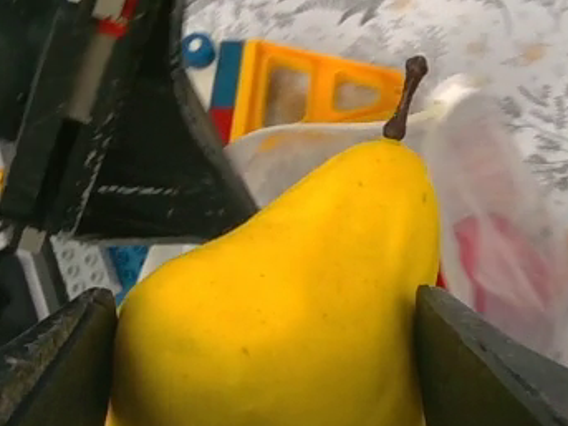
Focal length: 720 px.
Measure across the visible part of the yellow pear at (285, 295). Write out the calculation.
Actual size ≈ 5.5 cm
Endpoints: (131, 291), (414, 299)
Size in pixels = √((414 - 131)² + (299 - 291)²) = 283 px
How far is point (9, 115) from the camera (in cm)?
21.2
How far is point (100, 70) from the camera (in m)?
0.20
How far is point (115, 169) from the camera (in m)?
0.24
